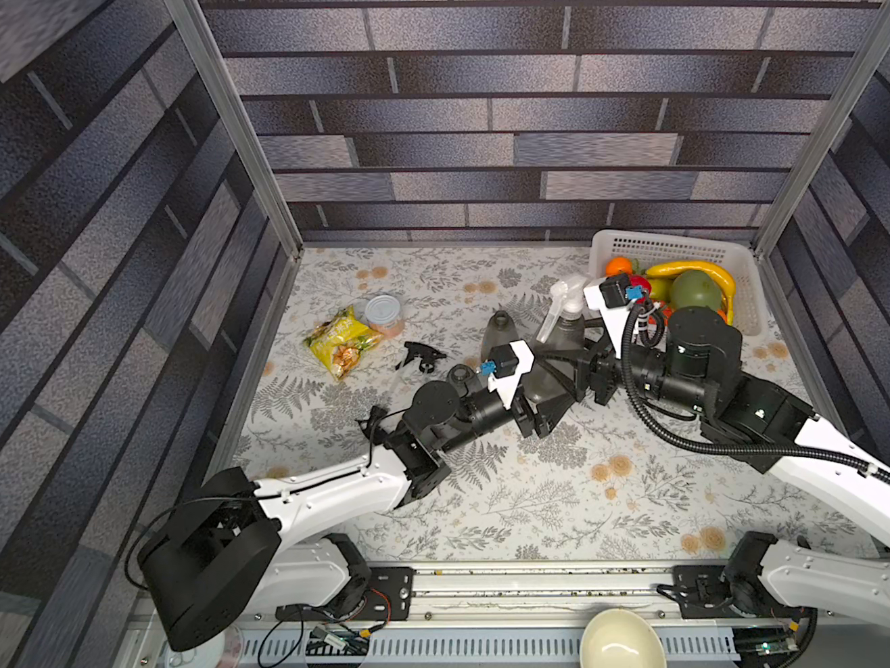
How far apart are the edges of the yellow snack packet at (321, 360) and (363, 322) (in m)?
0.110
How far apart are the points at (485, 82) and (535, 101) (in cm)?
10.8
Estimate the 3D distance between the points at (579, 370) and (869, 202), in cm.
73.9
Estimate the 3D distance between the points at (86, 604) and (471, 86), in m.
1.008
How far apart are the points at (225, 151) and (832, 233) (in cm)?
125.4
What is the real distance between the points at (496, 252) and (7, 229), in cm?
86.4
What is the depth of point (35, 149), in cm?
57.2
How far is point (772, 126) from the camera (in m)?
1.030
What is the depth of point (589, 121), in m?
1.027
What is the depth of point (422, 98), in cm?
98.5
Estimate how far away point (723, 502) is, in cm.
84.8
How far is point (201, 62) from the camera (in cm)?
87.9
